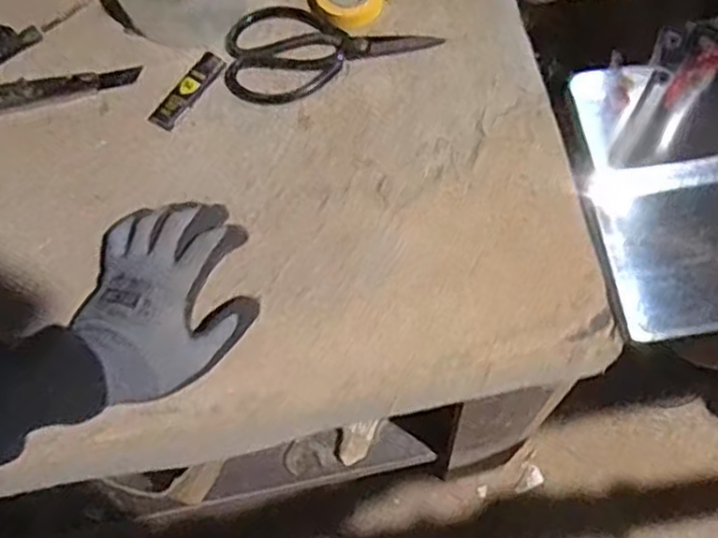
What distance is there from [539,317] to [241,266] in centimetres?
24.2

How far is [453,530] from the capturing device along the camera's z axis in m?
1.398

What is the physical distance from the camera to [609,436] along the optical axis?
4.636 ft

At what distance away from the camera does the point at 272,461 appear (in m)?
1.124

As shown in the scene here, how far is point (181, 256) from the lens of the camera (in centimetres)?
54.9

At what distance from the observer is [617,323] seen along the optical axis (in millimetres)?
551

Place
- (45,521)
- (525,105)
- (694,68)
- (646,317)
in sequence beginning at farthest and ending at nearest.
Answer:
(45,521) > (694,68) > (525,105) > (646,317)

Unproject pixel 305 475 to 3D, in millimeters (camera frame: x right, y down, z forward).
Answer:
(-81, 319, 1120)

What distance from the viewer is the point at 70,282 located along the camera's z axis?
602 millimetres

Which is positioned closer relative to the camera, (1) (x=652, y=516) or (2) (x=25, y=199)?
(2) (x=25, y=199)

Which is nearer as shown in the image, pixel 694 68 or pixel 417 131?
pixel 417 131

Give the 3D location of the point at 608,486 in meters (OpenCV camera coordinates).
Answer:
(0.494, 0.431, 1.389)

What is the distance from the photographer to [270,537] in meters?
1.377

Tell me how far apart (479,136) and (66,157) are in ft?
1.167

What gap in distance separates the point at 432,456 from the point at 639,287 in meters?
0.671

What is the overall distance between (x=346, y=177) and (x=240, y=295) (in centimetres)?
13.2

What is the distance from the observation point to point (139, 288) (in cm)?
54.3

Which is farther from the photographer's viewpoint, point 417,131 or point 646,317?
point 417,131

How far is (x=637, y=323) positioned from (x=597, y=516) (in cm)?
97.5

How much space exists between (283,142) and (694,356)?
107.1 cm

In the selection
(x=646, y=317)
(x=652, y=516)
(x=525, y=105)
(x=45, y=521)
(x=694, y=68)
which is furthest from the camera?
(x=652, y=516)

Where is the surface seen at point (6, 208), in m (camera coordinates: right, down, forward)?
(-0.296, -0.051, 0.634)

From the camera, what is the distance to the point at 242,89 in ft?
2.126
